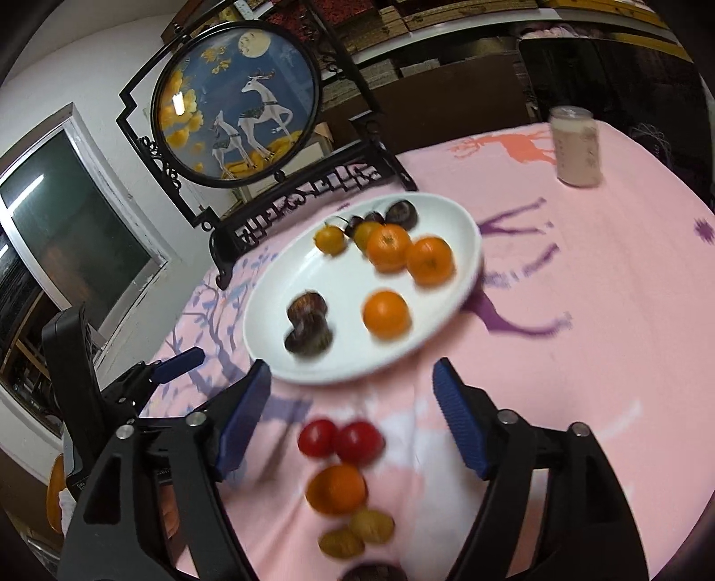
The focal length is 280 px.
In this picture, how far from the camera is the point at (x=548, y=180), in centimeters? 26.1 centimeters
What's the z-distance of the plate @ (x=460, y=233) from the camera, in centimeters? 23.9 centimeters
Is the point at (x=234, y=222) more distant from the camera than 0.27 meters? yes
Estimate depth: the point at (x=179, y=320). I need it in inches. 18.2 inches
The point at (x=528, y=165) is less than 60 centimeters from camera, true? yes
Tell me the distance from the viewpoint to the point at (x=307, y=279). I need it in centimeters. 33.5 centimeters
